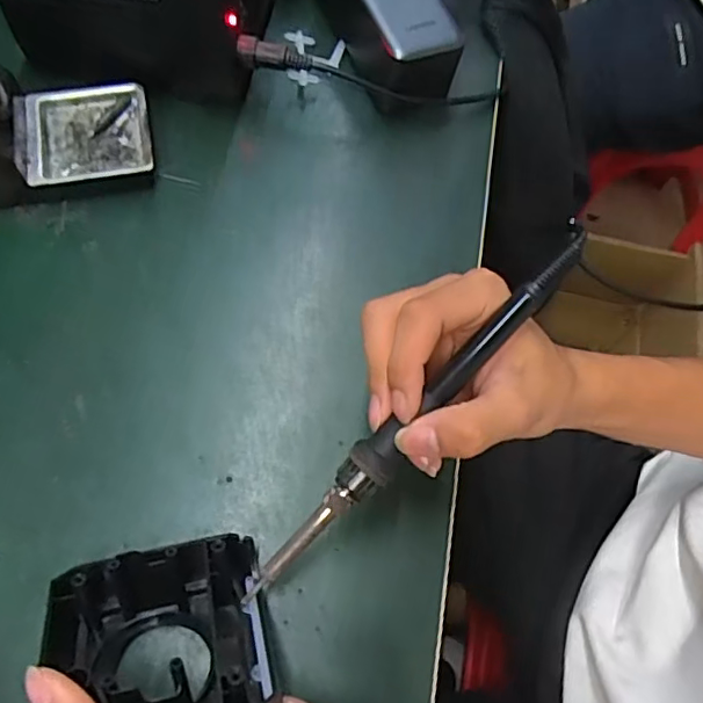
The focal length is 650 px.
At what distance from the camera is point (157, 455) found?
0.339 meters

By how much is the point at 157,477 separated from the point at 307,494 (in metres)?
0.078

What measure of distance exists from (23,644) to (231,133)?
1.020 feet

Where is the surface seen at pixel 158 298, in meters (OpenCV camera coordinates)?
(-0.110, -0.030, 0.372)

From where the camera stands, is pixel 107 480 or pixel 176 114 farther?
pixel 176 114

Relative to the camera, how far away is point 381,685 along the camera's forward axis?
1.002 ft

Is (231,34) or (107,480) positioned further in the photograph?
(231,34)

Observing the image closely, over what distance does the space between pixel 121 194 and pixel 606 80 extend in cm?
55.2

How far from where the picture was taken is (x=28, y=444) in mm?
337

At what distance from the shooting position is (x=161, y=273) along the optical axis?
1.246ft

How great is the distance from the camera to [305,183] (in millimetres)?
413

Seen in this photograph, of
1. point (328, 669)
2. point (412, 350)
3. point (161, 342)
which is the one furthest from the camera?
point (161, 342)

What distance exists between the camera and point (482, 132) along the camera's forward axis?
0.439m

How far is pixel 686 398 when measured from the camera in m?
0.351

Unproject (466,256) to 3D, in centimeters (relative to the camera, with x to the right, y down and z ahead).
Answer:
(7.2, -5.9, 40.4)

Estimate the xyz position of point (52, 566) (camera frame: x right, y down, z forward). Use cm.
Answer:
(-14.4, 10.4, 31.4)

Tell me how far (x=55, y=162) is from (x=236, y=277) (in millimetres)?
132

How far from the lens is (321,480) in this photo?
1.115 ft

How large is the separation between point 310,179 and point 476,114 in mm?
124

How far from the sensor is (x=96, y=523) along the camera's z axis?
0.324 m

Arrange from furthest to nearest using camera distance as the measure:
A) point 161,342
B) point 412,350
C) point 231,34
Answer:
1. point 231,34
2. point 161,342
3. point 412,350

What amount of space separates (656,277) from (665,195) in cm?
62.9
